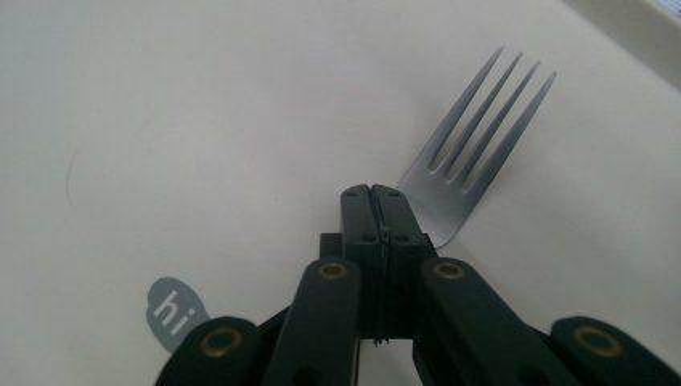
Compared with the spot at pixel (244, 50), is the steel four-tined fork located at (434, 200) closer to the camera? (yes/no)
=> Yes
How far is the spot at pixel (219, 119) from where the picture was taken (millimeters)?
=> 130 mm
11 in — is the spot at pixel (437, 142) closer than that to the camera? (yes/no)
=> Yes
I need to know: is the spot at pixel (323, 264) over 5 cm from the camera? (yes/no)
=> Yes
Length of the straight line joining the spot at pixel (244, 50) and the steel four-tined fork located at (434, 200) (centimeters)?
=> 9.2 cm
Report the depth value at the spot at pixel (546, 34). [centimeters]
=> 12.5 cm
